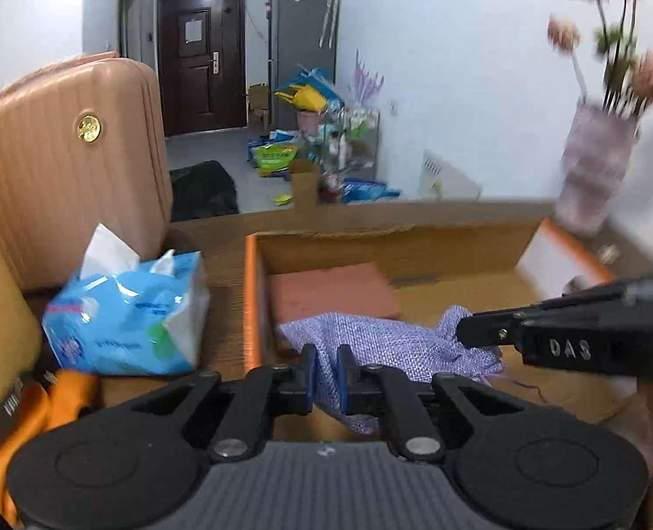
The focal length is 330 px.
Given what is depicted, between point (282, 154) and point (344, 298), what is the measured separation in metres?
2.370

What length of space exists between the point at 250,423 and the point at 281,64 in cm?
283.5

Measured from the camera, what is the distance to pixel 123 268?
8.58 inches

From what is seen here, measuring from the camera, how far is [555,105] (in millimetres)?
657

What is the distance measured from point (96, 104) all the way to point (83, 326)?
0.184m

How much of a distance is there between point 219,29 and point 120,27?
1.495 m

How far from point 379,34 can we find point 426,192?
1055 mm

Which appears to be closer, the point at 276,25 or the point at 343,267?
the point at 343,267

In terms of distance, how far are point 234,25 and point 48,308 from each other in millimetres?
4436

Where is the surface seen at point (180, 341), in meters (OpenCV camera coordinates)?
(-0.106, 0.056, 0.218)

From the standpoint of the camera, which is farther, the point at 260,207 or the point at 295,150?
the point at 295,150

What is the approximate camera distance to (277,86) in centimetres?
243.2

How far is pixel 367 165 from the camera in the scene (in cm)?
194.4

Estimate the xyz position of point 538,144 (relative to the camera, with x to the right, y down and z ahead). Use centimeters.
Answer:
(60.8, -34.9, 76.0)

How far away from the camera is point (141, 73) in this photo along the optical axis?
253mm

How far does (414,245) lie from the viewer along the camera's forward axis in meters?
0.304

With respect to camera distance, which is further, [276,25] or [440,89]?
[276,25]

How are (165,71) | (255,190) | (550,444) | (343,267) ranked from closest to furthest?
(550,444) < (343,267) < (255,190) < (165,71)

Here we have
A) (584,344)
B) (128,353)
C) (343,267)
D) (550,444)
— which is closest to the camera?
(550,444)

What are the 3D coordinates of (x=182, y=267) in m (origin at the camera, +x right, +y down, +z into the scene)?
(-0.117, 0.002, 0.250)

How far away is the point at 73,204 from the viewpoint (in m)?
0.242

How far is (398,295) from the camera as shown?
1.034 ft

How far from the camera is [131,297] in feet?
0.686
